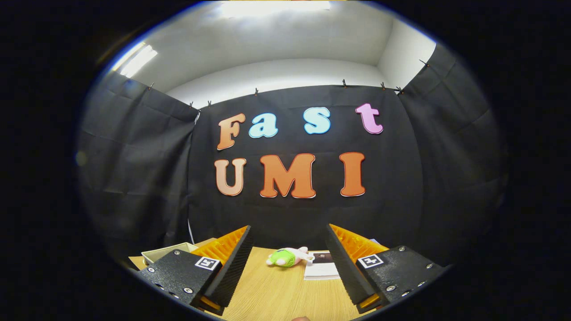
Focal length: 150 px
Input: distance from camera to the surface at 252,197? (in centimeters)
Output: Roughly 94.0 centimeters
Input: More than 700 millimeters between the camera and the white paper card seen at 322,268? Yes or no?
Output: No
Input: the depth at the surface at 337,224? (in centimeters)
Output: Roughly 77.4 centimeters
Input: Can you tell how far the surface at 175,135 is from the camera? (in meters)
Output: Roughly 1.010 meters
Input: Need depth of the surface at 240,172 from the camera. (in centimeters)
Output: Roughly 100.5 centimeters
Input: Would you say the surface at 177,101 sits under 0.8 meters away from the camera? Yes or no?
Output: No
